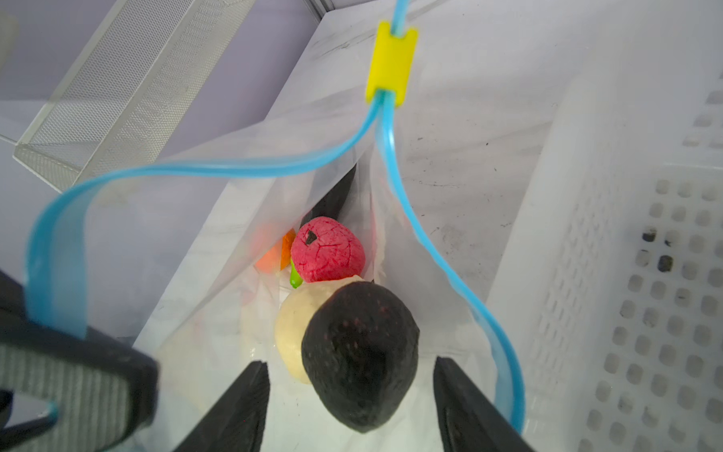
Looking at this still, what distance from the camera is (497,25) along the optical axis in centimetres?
30.3

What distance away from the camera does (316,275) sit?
238 mm

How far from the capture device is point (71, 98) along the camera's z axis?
0.323 m

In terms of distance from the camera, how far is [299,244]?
0.823ft

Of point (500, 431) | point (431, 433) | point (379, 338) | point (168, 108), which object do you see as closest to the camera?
point (500, 431)

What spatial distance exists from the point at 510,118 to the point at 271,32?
0.468 metres

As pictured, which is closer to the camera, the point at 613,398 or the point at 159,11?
the point at 613,398

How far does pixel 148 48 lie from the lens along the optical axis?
35.9 cm

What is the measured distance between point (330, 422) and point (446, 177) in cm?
23.5

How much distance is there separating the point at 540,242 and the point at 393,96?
8.6cm

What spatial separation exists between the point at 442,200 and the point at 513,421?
0.170 metres

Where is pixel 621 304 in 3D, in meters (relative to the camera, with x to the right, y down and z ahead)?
(0.162, 0.046, 0.178)

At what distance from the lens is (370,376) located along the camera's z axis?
0.131 m

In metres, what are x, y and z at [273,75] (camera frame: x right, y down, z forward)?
(-0.177, -0.282, 0.525)

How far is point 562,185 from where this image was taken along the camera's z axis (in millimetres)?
125

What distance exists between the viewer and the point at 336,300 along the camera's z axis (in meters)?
0.154

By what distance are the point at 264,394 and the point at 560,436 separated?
18.3 centimetres

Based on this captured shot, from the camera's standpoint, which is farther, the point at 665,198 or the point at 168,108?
the point at 168,108

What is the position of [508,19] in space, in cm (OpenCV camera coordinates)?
(16.1, -21.3, 30.0)

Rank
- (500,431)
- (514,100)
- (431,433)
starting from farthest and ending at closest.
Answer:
(514,100) > (431,433) > (500,431)

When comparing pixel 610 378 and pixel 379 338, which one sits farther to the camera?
pixel 610 378

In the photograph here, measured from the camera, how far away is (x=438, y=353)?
0.716ft

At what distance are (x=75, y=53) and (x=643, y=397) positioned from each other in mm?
621
